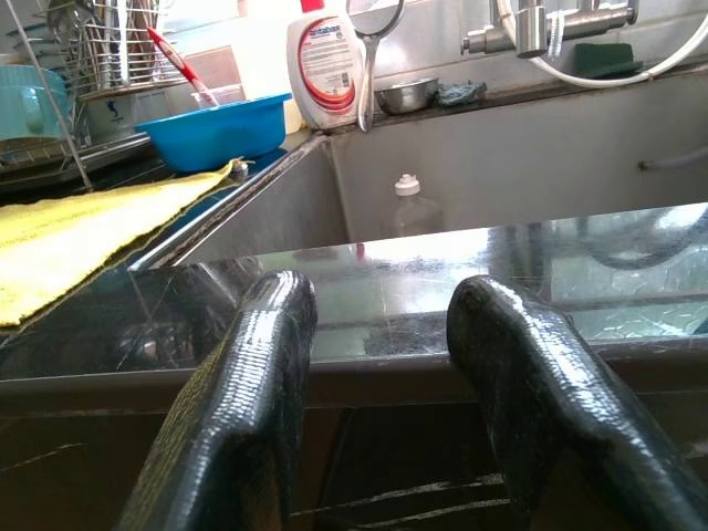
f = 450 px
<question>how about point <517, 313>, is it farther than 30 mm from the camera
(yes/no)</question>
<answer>yes</answer>
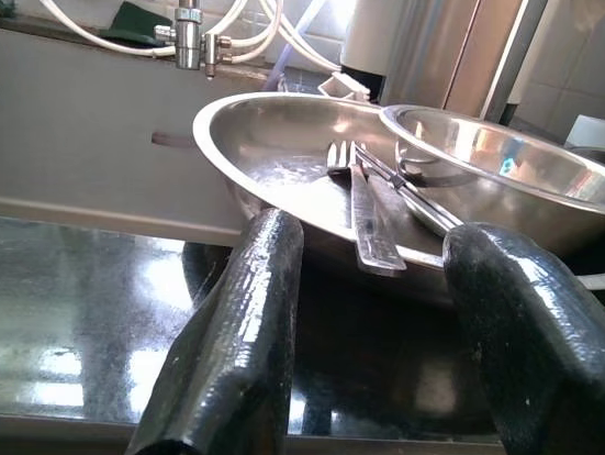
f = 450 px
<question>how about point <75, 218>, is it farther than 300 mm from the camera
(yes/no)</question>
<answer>yes</answer>
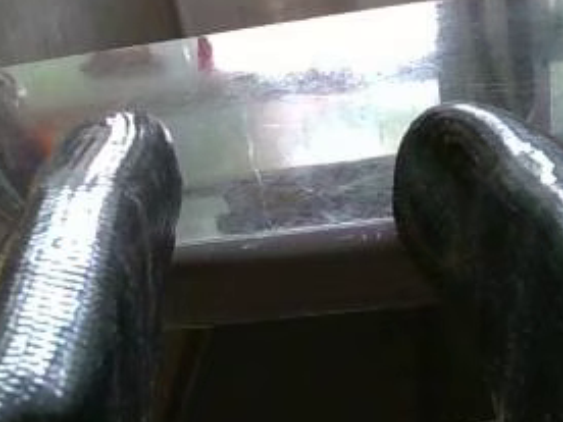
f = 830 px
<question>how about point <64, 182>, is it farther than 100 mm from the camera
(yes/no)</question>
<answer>no</answer>
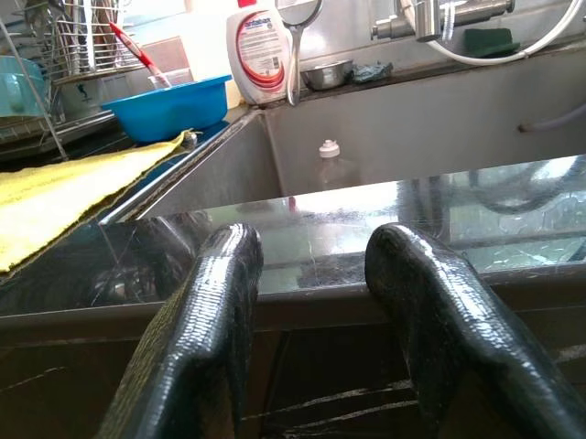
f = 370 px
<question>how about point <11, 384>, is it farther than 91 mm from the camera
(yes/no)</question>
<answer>yes</answer>
